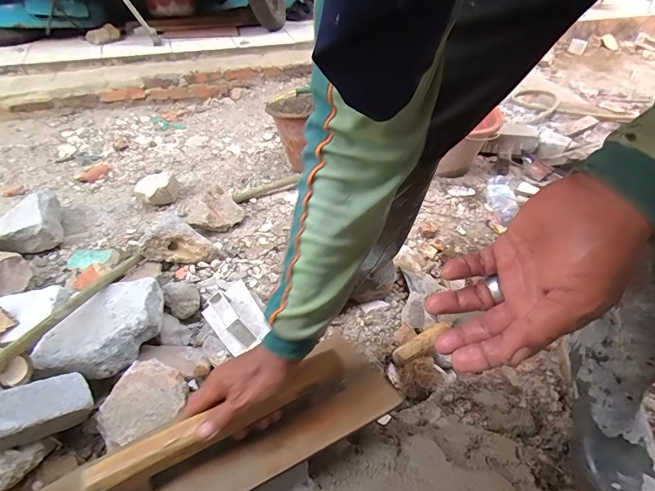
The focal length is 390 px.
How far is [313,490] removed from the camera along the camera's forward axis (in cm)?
47.1

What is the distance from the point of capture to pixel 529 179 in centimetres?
129.4

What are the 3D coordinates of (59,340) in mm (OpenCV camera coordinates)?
(-476, 169, 694)

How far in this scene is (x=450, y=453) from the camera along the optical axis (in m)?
0.523

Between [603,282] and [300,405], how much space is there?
37.0 centimetres

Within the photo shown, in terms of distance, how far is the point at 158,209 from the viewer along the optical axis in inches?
44.14

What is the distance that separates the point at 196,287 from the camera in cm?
91.0

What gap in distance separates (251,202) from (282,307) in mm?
761

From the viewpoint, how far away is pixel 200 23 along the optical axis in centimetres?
204.2

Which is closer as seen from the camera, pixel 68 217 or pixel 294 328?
pixel 294 328

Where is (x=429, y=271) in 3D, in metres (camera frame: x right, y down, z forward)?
(0.243, 0.062, 0.933)

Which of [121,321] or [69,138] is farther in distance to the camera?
[69,138]

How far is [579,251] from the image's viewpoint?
0.762 feet

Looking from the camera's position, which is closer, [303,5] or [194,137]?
[194,137]

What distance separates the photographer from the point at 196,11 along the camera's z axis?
2091 millimetres

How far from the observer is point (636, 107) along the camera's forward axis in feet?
6.148

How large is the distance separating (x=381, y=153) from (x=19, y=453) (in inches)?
25.95

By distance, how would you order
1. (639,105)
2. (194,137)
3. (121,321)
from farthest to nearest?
1. (639,105)
2. (194,137)
3. (121,321)

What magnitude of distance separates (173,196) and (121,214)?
15.0cm

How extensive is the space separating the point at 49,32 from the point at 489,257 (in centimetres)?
230.7

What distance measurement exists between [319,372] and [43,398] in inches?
17.42

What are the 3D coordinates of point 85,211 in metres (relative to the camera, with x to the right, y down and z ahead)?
(-0.699, -0.098, 1.130)

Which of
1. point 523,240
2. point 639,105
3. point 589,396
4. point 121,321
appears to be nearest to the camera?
point 523,240
